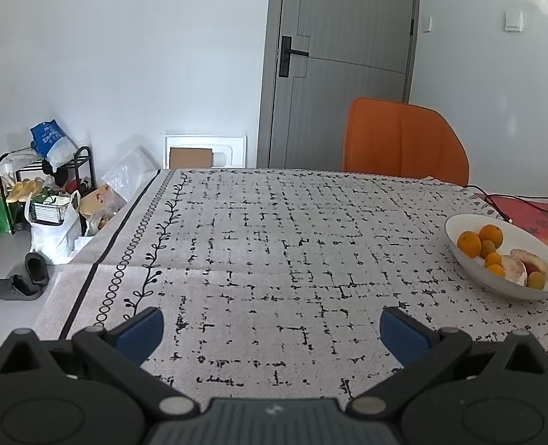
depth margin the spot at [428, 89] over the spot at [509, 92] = 2 ft
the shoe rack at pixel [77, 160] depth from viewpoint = 5 ft
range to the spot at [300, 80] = 6 ft
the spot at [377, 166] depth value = 3 ft
